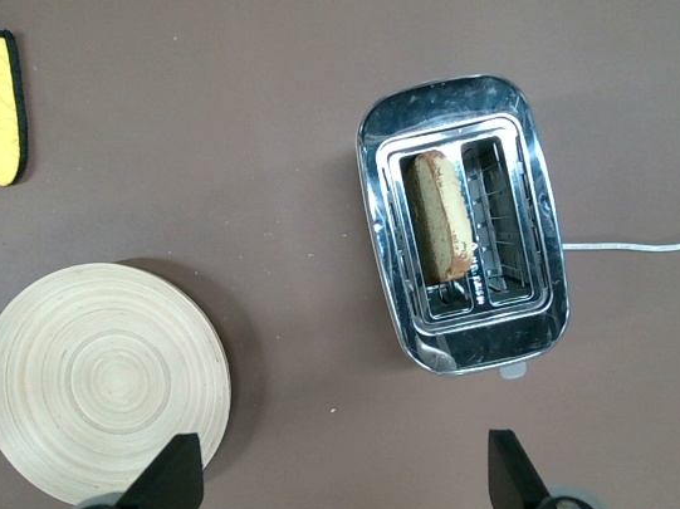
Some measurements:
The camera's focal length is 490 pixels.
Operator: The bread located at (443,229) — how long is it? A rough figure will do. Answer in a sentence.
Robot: Tip to tip, the bread located at (443,229) measures about 0.10 m.
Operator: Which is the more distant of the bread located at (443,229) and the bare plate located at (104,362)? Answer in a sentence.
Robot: In this photo, of the bread located at (443,229) and the bare plate located at (104,362), the more distant one is the bare plate.
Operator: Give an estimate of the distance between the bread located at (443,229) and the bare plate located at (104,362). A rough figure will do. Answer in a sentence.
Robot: The vector from the bread located at (443,229) to the bare plate located at (104,362) has a length of 0.46 m.
